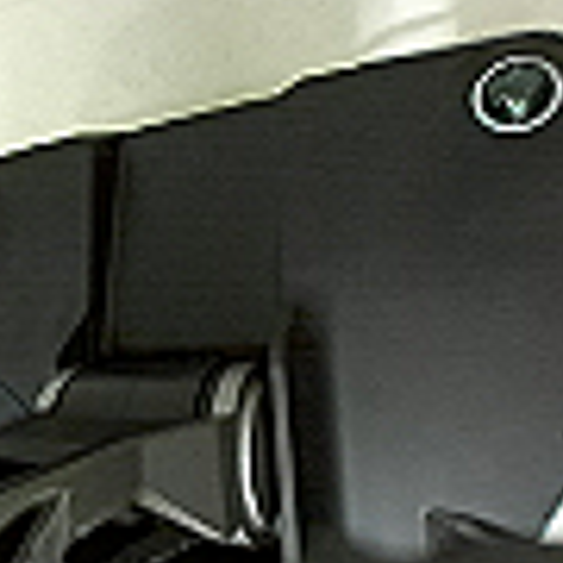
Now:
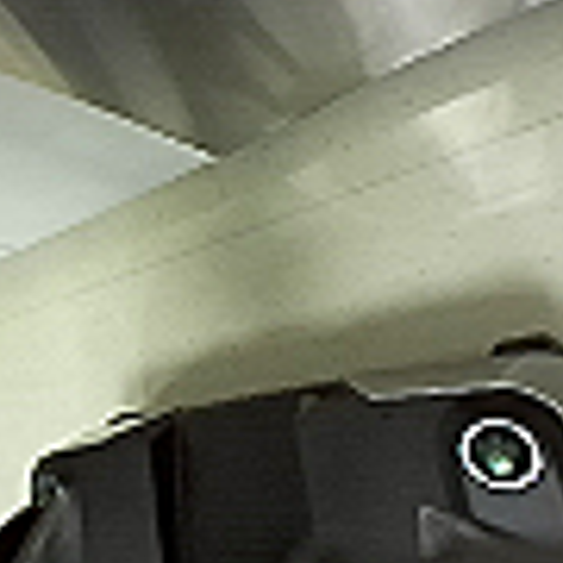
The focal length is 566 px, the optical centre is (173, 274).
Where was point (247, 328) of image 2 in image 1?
[205, 95]
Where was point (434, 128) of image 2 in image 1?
out of view
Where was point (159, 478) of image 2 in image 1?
[99, 186]
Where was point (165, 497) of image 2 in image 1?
[103, 208]
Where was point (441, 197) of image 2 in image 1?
out of view
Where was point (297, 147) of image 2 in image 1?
out of view
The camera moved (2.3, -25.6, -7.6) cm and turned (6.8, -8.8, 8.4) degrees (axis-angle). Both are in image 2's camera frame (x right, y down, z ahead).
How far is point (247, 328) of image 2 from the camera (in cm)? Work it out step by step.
Match in image 1: (205, 95)
Lens distortion: small
Corrected for the turn = (205, 95) rotated by (-6.8, 8.8, -8.4) degrees = (270, 155)
Parallax in y = 155 - 328 = -173 px
Pixels from centre = 155 - 274 = -119 px
Depth = (focal length * move down - pixels from centre * move ahead) / parallax = (566 * (-25.6) - (-119) * (-7.6)) / (-173) = (-14489.6 - 904.4) / (-173) = -15394 / (-173) = 89.0 cm
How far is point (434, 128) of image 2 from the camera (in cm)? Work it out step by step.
Match in image 1: out of view, so can't triangulate
Estimated depth: about 74.4 cm
